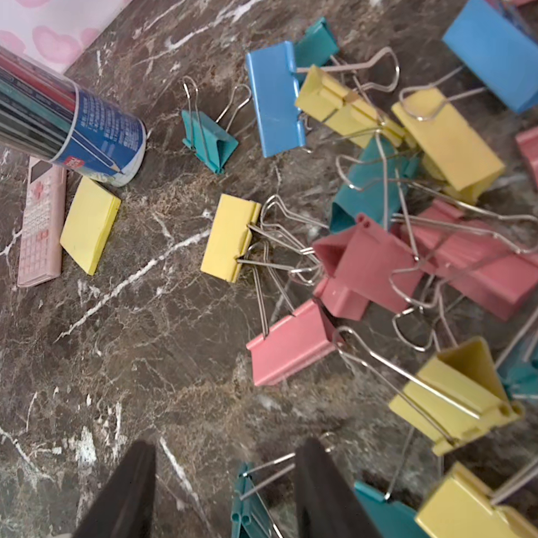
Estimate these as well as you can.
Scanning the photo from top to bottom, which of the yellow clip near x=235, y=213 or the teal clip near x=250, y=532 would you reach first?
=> the yellow clip
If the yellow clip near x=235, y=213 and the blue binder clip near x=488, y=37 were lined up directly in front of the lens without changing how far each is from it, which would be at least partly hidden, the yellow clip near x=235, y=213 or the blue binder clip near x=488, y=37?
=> the yellow clip
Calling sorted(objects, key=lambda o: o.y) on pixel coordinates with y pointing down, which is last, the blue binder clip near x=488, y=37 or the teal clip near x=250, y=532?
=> the teal clip
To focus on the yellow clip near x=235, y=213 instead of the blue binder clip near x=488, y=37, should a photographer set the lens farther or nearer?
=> farther
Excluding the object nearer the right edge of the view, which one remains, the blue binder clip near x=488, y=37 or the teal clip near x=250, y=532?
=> the teal clip
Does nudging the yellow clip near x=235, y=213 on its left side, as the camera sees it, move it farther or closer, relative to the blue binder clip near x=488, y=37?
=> closer
